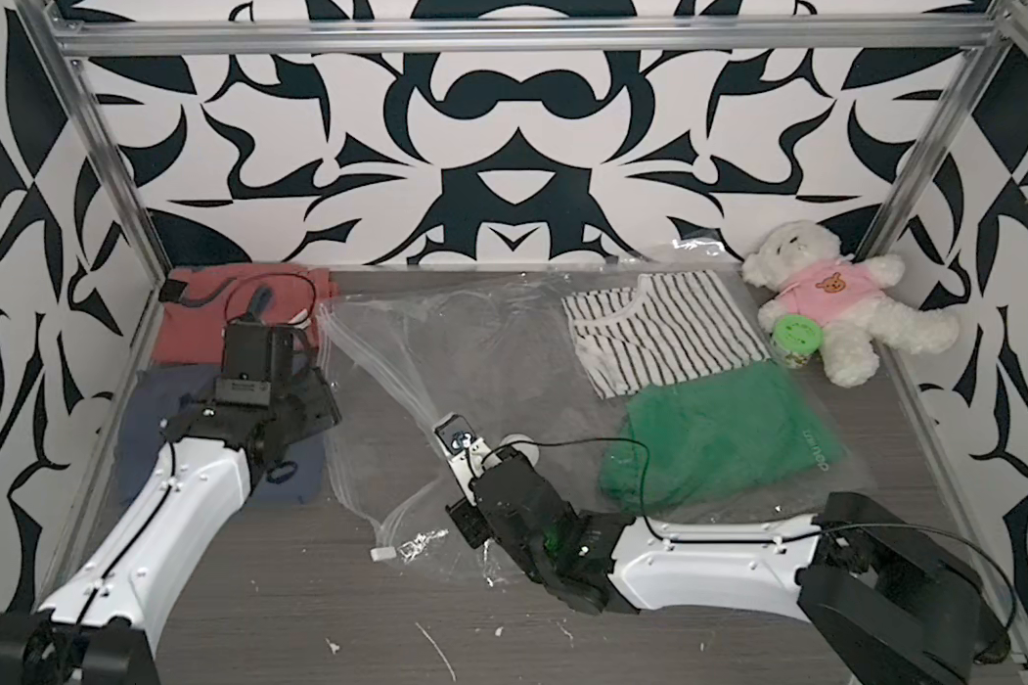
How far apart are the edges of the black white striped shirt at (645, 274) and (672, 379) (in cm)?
19.5
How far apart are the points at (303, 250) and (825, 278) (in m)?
0.823
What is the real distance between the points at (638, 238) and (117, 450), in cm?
84.1
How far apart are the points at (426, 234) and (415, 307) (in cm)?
17.6
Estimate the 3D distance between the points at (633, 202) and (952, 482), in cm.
60.6
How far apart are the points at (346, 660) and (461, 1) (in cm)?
80.5
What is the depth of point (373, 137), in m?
1.076
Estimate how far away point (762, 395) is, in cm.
105.4
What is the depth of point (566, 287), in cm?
119.0
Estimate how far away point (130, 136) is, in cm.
106.4
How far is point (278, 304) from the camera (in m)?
1.145
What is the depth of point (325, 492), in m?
0.959
